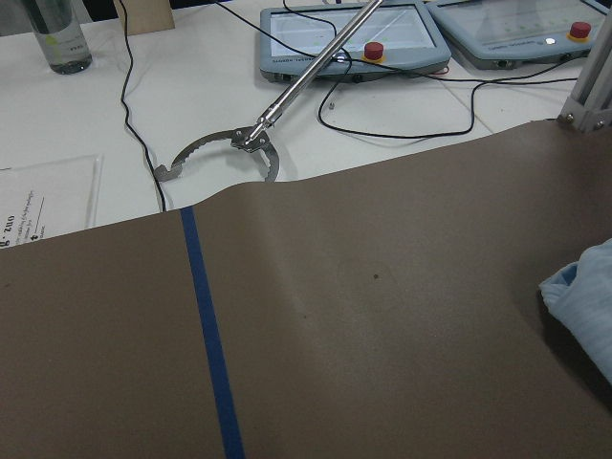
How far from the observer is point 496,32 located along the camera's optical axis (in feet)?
2.403

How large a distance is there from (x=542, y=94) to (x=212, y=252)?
0.575 m

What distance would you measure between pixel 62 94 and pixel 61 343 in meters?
0.542

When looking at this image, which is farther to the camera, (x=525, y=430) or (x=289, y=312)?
(x=289, y=312)

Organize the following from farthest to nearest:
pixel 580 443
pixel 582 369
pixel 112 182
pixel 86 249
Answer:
1. pixel 112 182
2. pixel 86 249
3. pixel 582 369
4. pixel 580 443

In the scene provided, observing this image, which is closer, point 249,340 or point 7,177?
point 249,340

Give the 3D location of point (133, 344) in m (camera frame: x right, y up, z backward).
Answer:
(-0.112, -0.073, -0.287)

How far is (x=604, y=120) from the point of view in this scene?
16.15 inches

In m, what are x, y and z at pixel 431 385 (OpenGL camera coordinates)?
(0.074, -0.091, -0.264)

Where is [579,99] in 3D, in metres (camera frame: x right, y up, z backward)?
(0.250, 0.121, -0.405)

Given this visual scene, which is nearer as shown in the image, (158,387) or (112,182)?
(158,387)

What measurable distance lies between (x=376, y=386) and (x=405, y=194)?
170mm

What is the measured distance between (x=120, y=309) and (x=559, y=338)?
0.290 meters

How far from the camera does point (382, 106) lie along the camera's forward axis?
0.649 meters

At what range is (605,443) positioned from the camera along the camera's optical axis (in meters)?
0.240

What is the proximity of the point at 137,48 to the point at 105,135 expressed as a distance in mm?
256

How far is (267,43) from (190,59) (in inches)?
5.40

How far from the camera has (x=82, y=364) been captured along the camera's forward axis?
27.8cm

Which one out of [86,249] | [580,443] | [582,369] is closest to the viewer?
[580,443]

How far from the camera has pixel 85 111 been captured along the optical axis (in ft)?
2.157

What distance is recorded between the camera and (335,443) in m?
0.244

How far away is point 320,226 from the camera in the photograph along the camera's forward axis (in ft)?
1.152

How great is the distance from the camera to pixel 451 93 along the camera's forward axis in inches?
26.25
